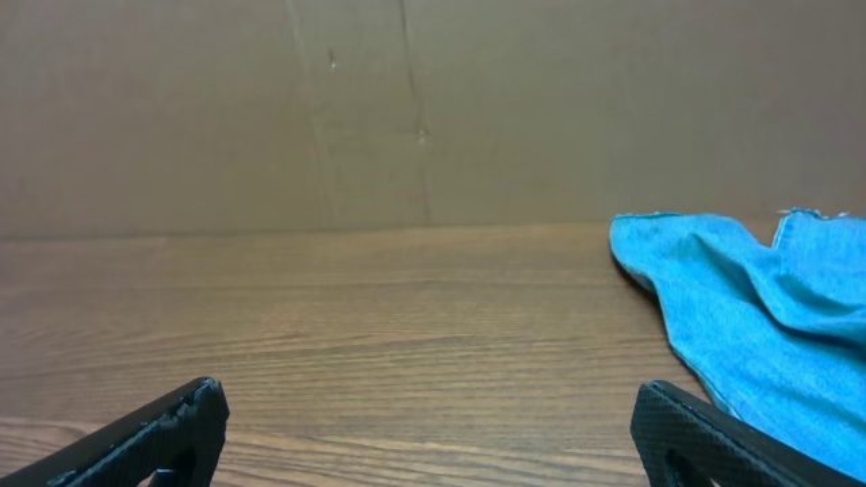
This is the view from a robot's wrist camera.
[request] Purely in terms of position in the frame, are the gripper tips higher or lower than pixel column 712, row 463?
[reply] higher
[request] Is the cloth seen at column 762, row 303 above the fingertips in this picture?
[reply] yes
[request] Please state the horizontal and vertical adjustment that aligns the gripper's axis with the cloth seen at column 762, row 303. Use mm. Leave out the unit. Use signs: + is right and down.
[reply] [276, 126]
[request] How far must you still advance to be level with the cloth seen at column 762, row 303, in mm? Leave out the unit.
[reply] 238
